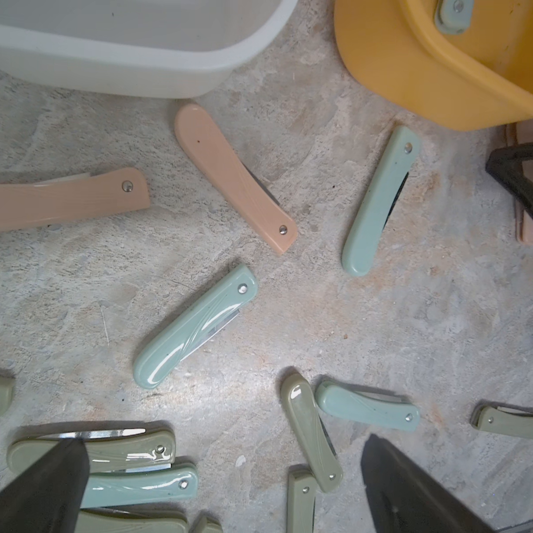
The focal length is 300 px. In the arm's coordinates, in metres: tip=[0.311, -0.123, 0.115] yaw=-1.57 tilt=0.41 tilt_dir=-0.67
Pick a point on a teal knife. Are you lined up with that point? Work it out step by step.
Teal knife: at (200, 323)
Spot straight below the gripper: (187, 341)
Offset right in the picture ≈ 0.008 m
Offset up in the picture ≈ 0.010 m
Picture right, in the arm's axes = (cos(yaw), sin(yaw)) = (cos(-1.57), sin(-1.57)) = (0.001, -1.000)
Picture up, in the arm's axes = (-sin(yaw), cos(yaw)) = (1.000, 0.001)
Move = offset right × picture right + offset up × picture up = 0.008 × (0.001, -1.000) + 0.010 × (1.000, 0.001) = (0.010, -0.008) m
Target = tip + move = (0.311, -0.123) + (0.010, -0.008) = (0.321, -0.131) m
Length of the move = √(0.010² + (-0.008)²) = 0.013 m
Lined up (within 0.02 m)? 0.013 < 0.02, so yes
